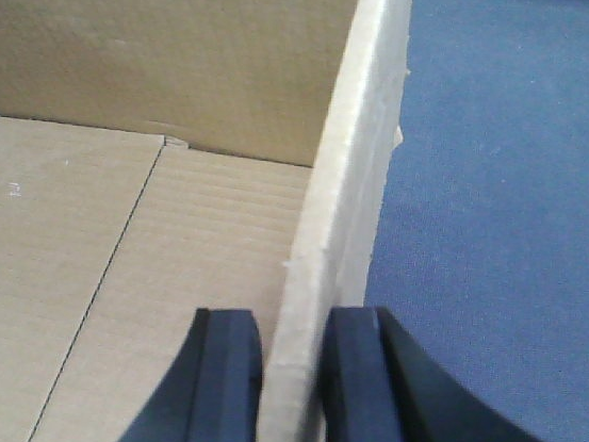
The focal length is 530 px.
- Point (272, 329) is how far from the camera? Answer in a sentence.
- Measured from the camera, point (272, 329) is 299 millimeters away.
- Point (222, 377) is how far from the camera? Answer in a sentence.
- Measured from the camera, point (222, 377) is 86 millimeters away.
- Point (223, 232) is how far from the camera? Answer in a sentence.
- Measured from the camera, point (223, 232) is 329 millimeters away.
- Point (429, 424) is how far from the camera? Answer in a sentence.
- Measured from the camera, point (429, 424) is 72 millimeters away.
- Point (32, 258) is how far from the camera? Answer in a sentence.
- Measured from the camera, point (32, 258) is 333 millimeters away.
